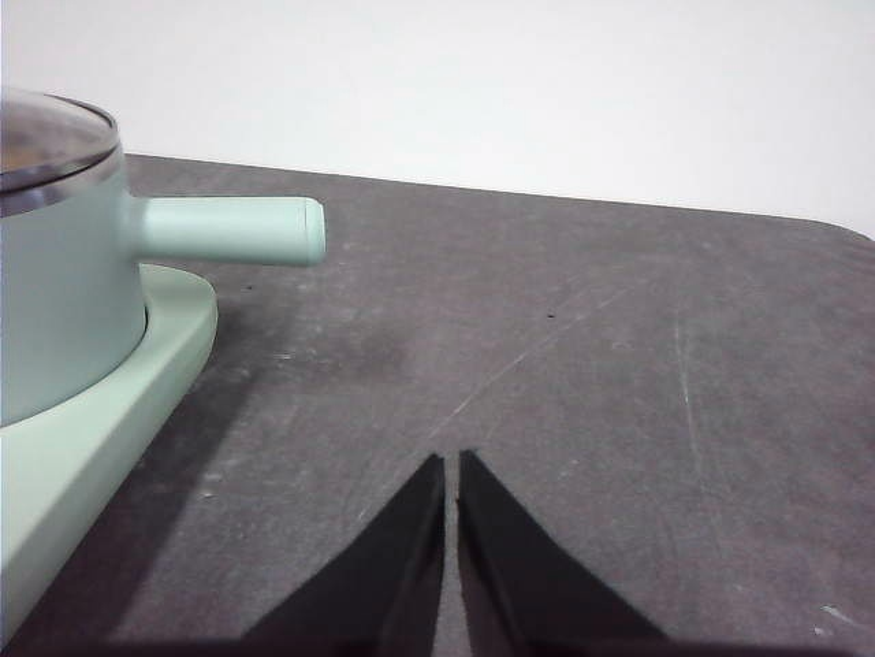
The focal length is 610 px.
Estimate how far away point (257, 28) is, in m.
0.66
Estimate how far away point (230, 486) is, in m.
0.29
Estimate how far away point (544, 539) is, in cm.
8.7
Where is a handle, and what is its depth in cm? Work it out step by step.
Pixel: (238, 229)
Edge pixels: (129, 231), (323, 231)
Size in pixels = 323 - 129 = 194 px
Real size ≈ 8.0 cm
Depth = focal length * real size / size in pixels = 610 * 8.0 / 194 = 25.2 cm
